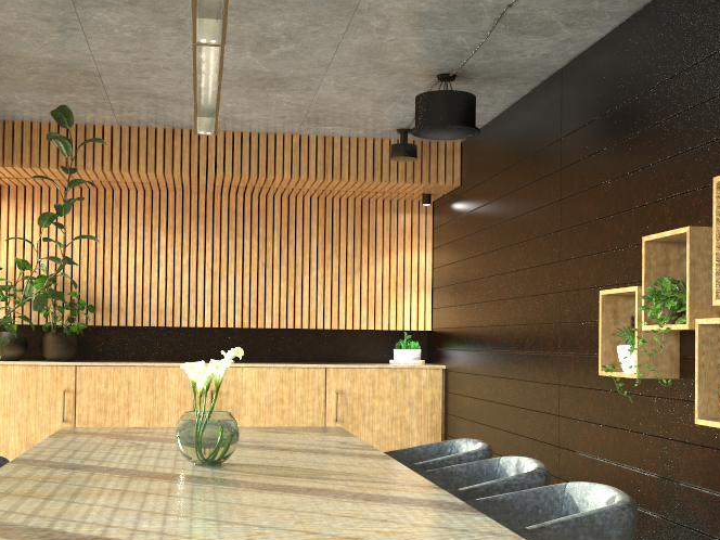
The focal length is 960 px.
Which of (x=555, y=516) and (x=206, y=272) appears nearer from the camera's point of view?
(x=555, y=516)

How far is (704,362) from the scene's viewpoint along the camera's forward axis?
14.6ft

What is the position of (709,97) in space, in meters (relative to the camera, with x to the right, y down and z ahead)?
(1.77, -0.88, 4.93)

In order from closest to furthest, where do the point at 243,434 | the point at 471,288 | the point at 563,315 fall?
1. the point at 243,434
2. the point at 563,315
3. the point at 471,288

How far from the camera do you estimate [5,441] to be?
30.1 feet

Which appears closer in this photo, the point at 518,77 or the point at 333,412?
the point at 518,77

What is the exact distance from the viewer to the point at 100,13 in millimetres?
5980

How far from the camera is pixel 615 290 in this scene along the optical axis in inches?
212

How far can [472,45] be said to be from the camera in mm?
6499

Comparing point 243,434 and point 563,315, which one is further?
point 563,315

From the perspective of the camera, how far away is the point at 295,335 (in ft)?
34.5

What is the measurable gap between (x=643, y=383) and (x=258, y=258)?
5.76 meters

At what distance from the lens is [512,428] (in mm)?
7780

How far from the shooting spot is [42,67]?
718 centimetres

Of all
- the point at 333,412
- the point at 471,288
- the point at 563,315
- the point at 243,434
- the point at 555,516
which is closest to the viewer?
the point at 555,516

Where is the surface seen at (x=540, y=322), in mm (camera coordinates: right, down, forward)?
(1359, 397, 7222)

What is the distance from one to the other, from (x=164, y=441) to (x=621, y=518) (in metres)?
2.80

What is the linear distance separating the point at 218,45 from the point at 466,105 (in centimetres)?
288

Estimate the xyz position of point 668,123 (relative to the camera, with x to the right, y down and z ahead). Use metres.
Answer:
(1.70, -0.81, 5.35)

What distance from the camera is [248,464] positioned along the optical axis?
4426mm

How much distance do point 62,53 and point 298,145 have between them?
293 centimetres

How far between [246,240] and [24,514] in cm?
730

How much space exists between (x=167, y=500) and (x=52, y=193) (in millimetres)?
7238
